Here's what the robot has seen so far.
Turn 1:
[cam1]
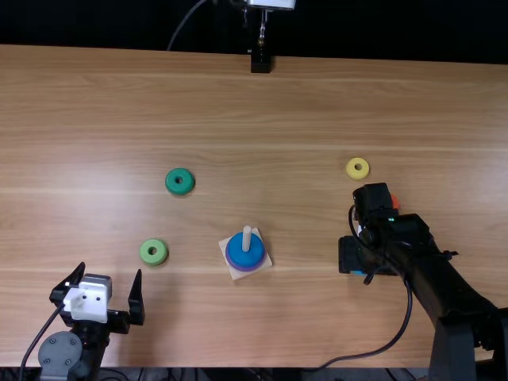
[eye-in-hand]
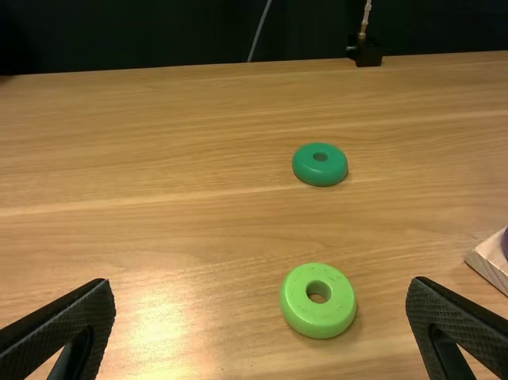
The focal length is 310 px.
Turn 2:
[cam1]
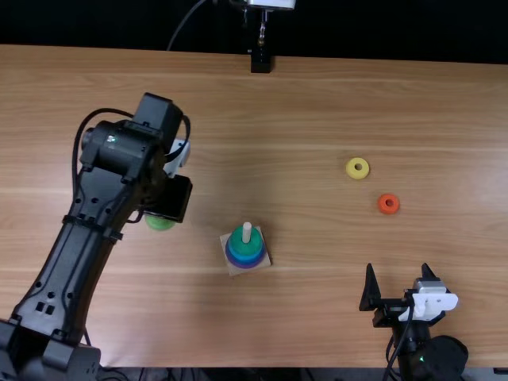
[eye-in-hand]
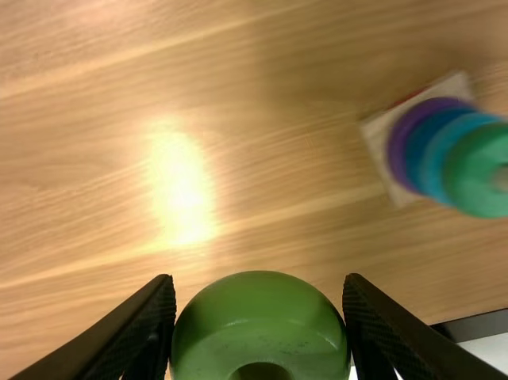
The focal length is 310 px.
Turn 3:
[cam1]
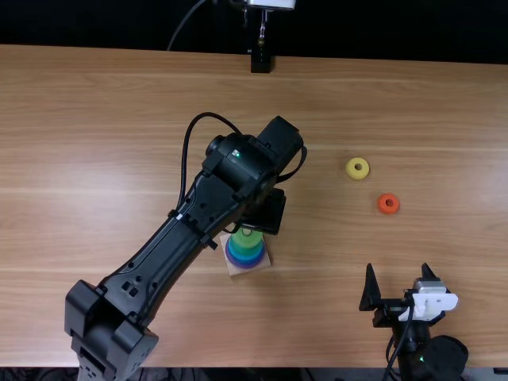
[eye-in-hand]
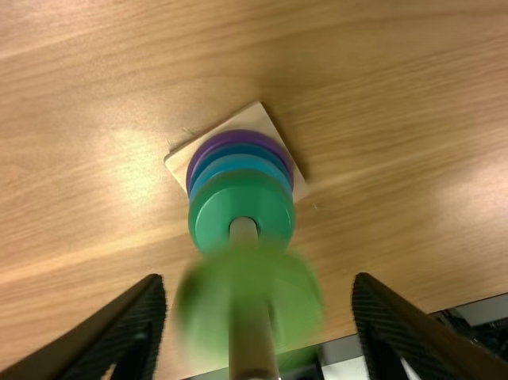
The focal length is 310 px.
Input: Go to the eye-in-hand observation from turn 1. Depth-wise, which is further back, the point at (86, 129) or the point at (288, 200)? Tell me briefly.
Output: It would be the point at (86, 129).
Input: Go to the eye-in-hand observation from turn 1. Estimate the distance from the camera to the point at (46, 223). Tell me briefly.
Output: About 282mm.
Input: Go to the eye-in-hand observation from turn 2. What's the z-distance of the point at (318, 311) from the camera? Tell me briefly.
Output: 79mm from the camera.
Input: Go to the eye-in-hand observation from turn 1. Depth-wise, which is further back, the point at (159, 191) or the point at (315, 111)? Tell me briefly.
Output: The point at (315, 111) is further away.
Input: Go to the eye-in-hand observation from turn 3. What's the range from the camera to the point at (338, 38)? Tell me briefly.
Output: Maybe 225mm.
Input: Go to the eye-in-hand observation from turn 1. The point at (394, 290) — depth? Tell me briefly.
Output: That's 232mm.
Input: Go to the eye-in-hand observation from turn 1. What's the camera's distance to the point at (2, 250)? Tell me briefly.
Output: Close to 260mm.
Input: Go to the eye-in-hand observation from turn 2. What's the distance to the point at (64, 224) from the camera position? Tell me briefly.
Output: I'd say 280mm.
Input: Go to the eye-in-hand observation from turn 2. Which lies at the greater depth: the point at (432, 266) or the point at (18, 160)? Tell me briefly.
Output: The point at (432, 266) is the more distant one.
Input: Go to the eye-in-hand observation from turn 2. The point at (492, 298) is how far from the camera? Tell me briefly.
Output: About 338mm.
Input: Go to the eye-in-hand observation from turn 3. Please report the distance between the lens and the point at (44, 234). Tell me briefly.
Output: 262mm.
